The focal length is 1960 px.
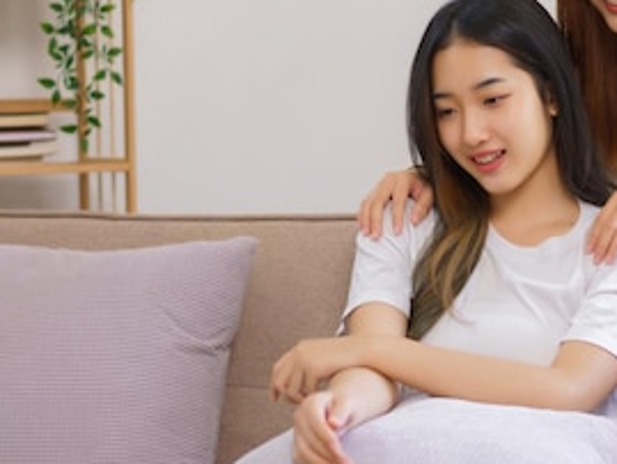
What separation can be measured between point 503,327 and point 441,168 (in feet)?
0.79

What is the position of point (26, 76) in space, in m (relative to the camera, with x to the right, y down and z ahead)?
(-0.59, -0.32, 4.12)

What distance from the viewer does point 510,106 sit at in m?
2.30

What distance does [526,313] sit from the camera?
2.27 metres

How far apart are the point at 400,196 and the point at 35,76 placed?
187cm

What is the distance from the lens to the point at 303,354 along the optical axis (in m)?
2.20

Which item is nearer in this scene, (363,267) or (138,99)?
(363,267)

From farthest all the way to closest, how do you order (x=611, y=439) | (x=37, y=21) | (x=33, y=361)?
(x=37, y=21)
(x=33, y=361)
(x=611, y=439)

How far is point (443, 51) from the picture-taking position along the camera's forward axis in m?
2.35

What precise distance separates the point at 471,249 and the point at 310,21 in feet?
6.92

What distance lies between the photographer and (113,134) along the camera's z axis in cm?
402

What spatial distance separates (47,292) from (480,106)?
594 mm

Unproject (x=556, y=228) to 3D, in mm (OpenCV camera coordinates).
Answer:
(295, -4, 2330)

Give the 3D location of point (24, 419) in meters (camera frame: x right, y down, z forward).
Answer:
(-0.34, 0.23, 2.38)

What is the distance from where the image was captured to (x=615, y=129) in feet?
8.40

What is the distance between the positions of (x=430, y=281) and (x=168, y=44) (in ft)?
6.73

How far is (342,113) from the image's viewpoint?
4.41m

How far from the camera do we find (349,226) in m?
2.53

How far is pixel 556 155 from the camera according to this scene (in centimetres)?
236

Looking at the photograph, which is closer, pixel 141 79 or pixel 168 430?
pixel 168 430

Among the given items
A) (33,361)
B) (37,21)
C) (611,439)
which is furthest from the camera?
(37,21)

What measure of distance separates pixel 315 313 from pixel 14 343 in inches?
14.9
